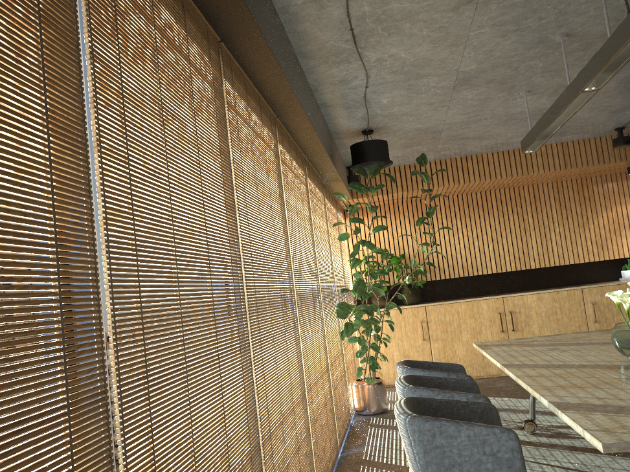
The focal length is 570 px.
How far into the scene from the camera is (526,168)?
8783mm

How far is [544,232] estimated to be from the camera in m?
9.75

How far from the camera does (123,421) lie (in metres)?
1.59

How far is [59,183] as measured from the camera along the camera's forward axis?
1440mm

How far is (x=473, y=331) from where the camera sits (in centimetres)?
920

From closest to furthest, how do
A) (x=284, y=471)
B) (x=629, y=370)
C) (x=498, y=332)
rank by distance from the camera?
1. (x=284, y=471)
2. (x=629, y=370)
3. (x=498, y=332)

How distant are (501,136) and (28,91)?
7.38 metres

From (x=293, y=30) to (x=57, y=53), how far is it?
2782 millimetres

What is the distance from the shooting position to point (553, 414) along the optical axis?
250 inches

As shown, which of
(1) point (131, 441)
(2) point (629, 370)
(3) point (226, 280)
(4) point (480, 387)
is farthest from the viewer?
(4) point (480, 387)

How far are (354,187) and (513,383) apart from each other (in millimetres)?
3948

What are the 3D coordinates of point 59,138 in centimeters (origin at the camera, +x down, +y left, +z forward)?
(-25, 65, 147)

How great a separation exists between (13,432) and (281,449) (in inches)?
94.8

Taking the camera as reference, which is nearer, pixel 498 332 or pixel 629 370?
pixel 629 370

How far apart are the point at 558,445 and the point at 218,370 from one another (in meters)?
4.08

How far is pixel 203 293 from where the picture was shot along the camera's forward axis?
2.38 metres

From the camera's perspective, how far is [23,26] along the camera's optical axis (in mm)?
1377

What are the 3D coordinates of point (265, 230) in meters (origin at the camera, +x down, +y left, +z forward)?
(-0.03, 0.32, 3.71)

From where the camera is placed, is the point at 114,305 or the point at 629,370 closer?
the point at 114,305

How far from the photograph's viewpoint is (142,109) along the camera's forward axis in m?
2.01

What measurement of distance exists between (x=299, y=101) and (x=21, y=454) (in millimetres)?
3493

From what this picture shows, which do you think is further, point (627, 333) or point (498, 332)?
point (498, 332)

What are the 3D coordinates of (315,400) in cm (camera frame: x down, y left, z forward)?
(135, 0, 472)
